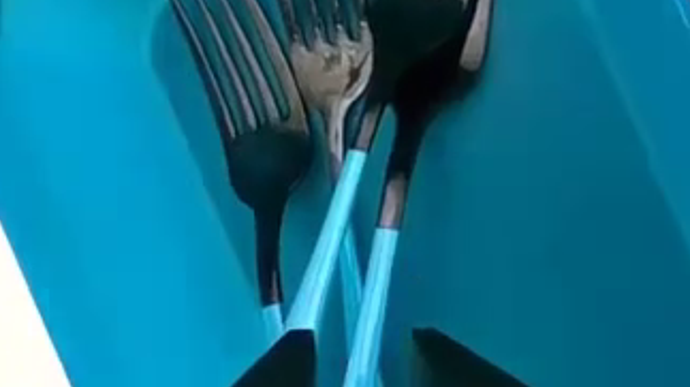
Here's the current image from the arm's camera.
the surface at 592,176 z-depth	16.1 cm
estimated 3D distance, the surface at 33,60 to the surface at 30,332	10.7 cm
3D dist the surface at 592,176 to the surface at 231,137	9.0 cm
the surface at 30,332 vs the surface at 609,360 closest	The surface at 609,360
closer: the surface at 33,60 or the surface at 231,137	The surface at 33,60
